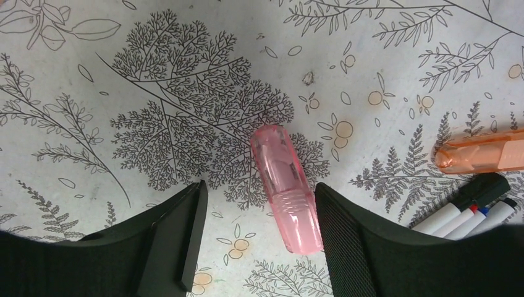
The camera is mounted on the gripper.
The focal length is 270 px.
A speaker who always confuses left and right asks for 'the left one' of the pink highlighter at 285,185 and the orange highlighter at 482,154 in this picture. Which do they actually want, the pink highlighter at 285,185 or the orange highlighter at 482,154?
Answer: the orange highlighter
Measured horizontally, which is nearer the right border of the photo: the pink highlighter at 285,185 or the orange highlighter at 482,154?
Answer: the orange highlighter
